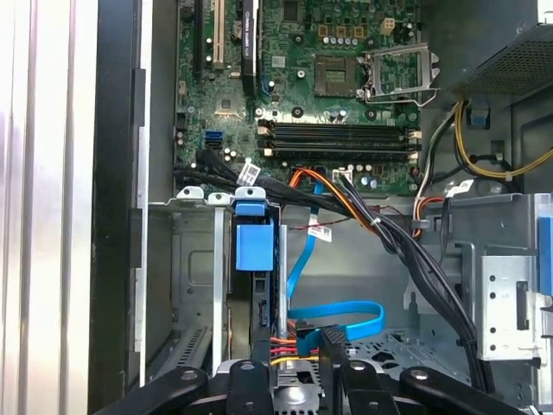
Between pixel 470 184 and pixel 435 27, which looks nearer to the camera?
pixel 470 184

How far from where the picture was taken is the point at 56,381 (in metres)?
0.336

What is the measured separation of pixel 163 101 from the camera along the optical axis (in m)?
0.284

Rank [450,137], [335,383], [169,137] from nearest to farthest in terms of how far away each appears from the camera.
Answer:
[335,383] → [169,137] → [450,137]

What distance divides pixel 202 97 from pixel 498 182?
305 millimetres

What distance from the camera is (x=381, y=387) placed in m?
0.100

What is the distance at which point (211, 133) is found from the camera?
0.331 metres

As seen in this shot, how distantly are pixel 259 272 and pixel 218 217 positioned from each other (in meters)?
0.040

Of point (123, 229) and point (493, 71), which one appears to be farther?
point (493, 71)

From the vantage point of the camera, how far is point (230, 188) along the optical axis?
0.915 ft

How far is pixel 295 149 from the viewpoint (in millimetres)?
310

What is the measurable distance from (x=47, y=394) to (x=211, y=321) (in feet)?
0.577

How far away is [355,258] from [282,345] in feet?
0.604

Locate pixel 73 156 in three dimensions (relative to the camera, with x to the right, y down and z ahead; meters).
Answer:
(-0.206, -0.058, 0.347)

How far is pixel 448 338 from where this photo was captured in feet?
0.982

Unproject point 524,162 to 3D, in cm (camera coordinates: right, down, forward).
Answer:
(25.3, -5.0, 34.3)

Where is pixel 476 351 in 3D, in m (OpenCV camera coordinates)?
(0.131, 0.091, 0.221)

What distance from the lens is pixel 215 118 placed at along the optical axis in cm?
33.7

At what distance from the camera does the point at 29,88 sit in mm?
348

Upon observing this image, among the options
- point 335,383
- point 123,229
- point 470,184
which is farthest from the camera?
point 470,184

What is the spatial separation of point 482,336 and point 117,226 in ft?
0.701

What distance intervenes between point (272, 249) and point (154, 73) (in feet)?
0.525

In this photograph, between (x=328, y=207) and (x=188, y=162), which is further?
(x=188, y=162)
